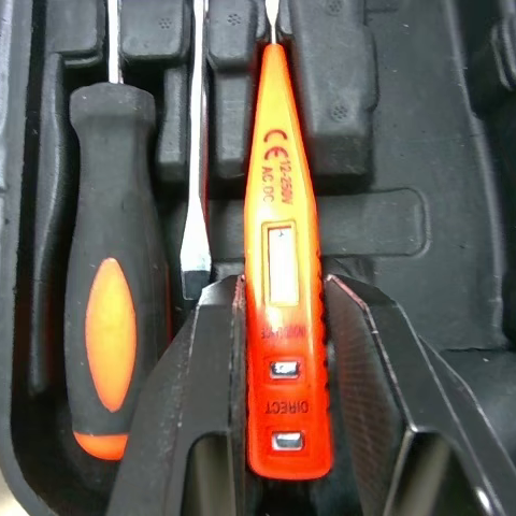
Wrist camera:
Query: Find the distance between the orange voltage tester @ (x=283, y=269) and the camera. (Unit: centimeters) A rough figure will do.
Result: Roughly 10 cm from the viewpoint.
Query: how long the orange voltage tester @ (x=283, y=269) in real life
(Unit: centimeters) A rough figure will do.
Result: Approximately 10 cm.
Query: Estimate the actual length of the screwdriver handle @ (x=111, y=321). (Unit: centimeters) A rough figure will do.
Result: Looks like 9 cm.
Query: the screwdriver handle @ (x=111, y=321) how wide
(Unit: centimeters) A rough figure will do.
Result: Probably around 2 cm.
Query: Quick one: is the orange voltage tester @ (x=283, y=269) under 0.7 cm wide? (yes/no)
Result: No
